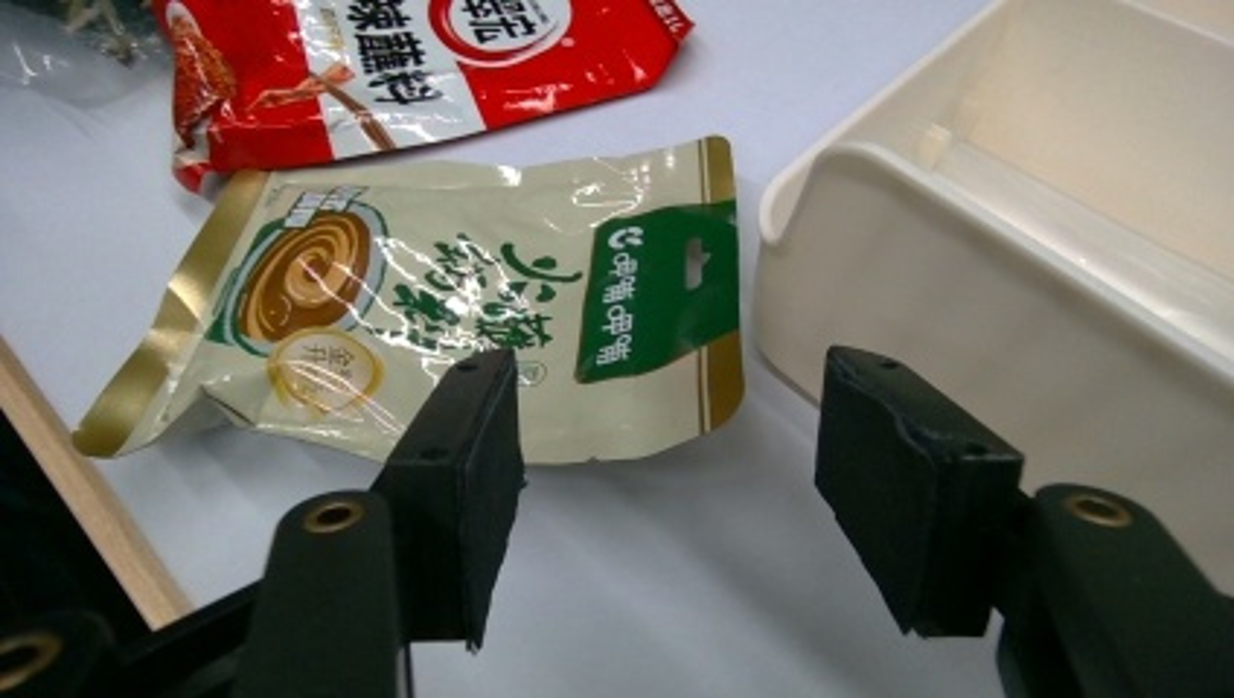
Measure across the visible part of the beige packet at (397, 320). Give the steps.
Physical span ≈ 17.4 cm
Opposite edges: (144, 341), (739, 292)
Span in pixels = √((739 - 144)² + (341 - 292)²) = 597 px
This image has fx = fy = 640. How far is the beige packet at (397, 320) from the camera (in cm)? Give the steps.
Distance = focal length · physical span / span in pixels = 640 · 17.4 / 597 = 18.7 cm
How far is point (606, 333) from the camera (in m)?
0.18
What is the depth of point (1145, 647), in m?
0.05
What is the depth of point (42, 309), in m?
0.21
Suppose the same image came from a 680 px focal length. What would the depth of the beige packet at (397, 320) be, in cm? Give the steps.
Distance = focal length · physical span / span in pixels = 680 · 17.4 / 597 = 19.8 cm
